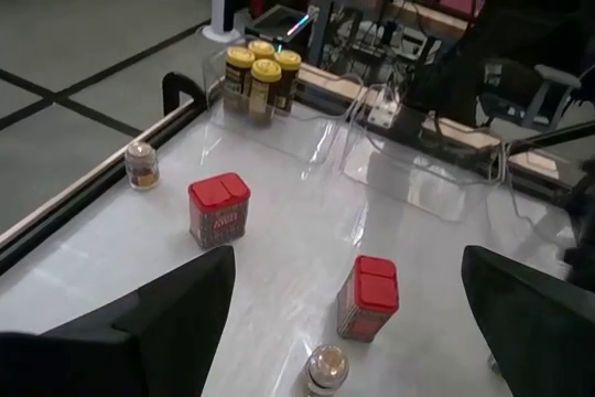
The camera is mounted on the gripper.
(1) Would you say the yellow-lidded jar @ (264, 70) or the small jar @ (139, 156) is farther from the camera?
(a) the small jar
(b) the yellow-lidded jar
Solution: b
(2) The yellow-lidded jar @ (264, 70) less wide than 0.8 inches?
(a) Yes
(b) No
Solution: b
(3) Find the bigger object: the yellow-lidded jar @ (264, 70) or the small jar @ (139, 156).
(a) the yellow-lidded jar
(b) the small jar
Solution: a
(4) Before the grasp: does the small jar @ (139, 156) fit within a 0.7 inches grip aperture?
(a) No
(b) Yes
Solution: a
